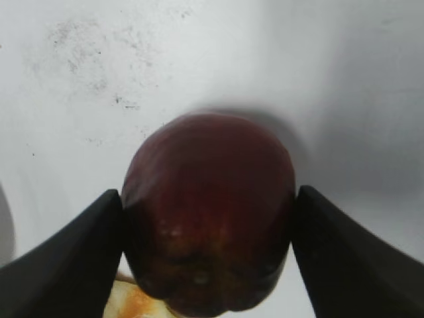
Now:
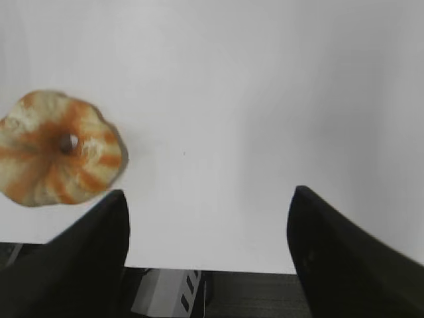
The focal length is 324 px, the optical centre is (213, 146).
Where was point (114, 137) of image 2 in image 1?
out of view
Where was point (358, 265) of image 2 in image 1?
on the gripper
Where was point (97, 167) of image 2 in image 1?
out of view
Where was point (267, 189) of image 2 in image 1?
out of view
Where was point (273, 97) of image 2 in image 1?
out of view
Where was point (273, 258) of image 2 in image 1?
out of view
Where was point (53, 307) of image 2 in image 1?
on the gripper
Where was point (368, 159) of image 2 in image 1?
out of view
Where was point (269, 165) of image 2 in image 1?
out of view
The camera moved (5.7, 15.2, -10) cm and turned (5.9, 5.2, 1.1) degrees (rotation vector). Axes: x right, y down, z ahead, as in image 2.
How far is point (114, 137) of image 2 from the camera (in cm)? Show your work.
Same point in image 1: out of view, so can't triangulate
Estimated depth ~ 29.5 cm
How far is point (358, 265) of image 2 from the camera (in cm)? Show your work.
Same point in image 1: it moves with the camera, so can't triangulate
Estimated depth ~ 7.2 cm
